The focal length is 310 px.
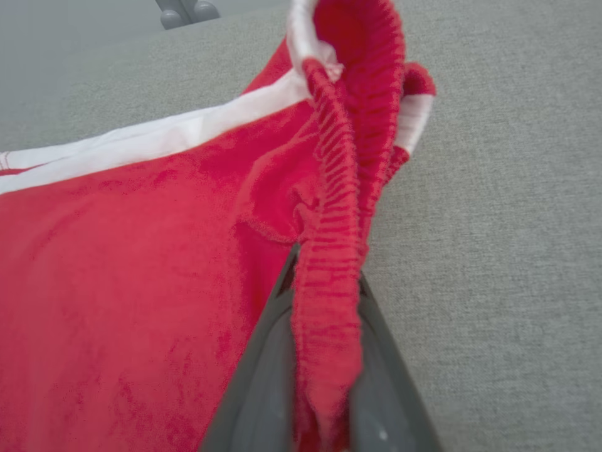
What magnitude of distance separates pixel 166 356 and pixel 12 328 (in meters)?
0.098

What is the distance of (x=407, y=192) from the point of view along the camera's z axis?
15.8 cm

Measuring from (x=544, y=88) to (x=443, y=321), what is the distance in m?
0.148

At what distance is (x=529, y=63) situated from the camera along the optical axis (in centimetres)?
18.0

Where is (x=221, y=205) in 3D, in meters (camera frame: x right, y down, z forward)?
(-0.041, -0.010, 0.160)

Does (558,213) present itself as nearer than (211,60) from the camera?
Yes

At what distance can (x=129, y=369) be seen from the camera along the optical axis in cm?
13.6

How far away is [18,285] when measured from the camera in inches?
6.75

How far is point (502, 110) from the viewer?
169 millimetres

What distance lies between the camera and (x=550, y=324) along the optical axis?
0.408 ft

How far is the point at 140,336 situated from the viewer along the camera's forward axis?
0.469ft

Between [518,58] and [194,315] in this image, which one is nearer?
[194,315]

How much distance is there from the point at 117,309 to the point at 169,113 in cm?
13.7

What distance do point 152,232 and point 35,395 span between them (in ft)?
0.300

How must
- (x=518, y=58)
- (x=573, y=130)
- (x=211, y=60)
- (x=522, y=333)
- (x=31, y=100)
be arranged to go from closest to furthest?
(x=522, y=333), (x=573, y=130), (x=518, y=58), (x=211, y=60), (x=31, y=100)

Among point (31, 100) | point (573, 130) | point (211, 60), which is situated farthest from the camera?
point (31, 100)

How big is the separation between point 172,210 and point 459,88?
7.08 inches

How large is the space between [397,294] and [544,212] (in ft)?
0.265

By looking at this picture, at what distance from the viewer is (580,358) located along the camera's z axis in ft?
0.387

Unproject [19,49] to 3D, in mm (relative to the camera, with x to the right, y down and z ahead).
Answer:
(-570, -356, 606)

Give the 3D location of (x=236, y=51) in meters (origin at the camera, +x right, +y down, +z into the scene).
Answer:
(-0.050, -0.135, 0.239)

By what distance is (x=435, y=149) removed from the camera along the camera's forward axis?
0.166 metres

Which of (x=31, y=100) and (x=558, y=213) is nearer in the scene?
(x=558, y=213)
